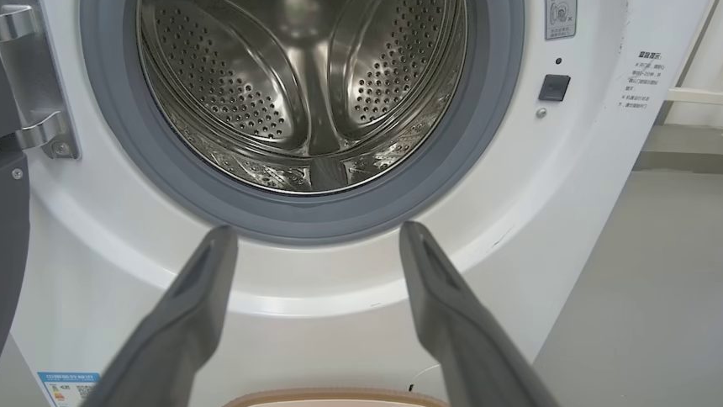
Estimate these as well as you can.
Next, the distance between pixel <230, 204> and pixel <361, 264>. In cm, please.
roughly 15cm
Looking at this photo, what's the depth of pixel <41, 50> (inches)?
Estimated at 11in.
